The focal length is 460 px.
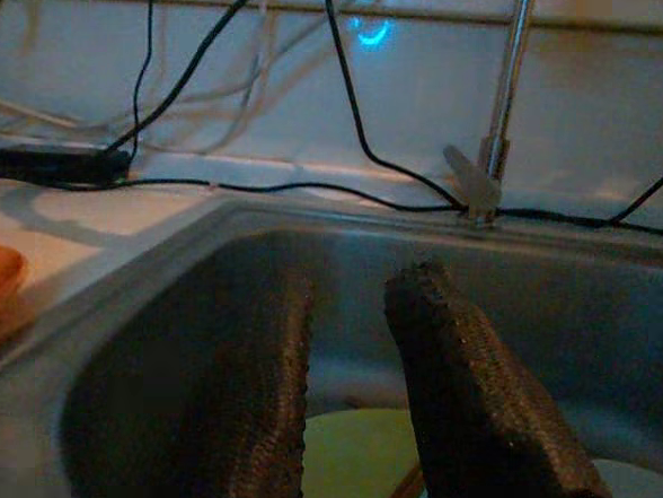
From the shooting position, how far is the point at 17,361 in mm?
188

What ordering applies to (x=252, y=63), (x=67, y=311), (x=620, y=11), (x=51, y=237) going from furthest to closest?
(x=252, y=63) → (x=620, y=11) → (x=51, y=237) → (x=67, y=311)

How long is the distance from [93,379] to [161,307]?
0.261ft

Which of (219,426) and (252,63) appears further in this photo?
(252,63)

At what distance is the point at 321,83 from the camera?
0.497 metres

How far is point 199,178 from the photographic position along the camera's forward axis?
1.743ft

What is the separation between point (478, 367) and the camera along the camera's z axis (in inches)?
2.63

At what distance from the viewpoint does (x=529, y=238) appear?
0.441m

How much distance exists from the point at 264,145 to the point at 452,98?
218 millimetres

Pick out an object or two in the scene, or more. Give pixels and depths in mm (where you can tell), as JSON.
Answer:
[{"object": "green plate", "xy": [352, 461]}, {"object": "tap", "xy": [504, 93], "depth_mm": 422}]

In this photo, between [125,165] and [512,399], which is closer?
[512,399]

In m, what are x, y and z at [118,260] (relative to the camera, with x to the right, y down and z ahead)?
(-0.148, 0.008, 0.310)

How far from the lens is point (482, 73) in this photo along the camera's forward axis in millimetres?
467

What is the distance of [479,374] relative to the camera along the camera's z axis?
66 millimetres

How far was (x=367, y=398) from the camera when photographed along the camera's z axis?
1.462 ft

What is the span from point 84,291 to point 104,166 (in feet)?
0.967

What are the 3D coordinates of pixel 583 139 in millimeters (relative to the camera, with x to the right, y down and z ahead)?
(269, -117, 480)

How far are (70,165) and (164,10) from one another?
0.199 m
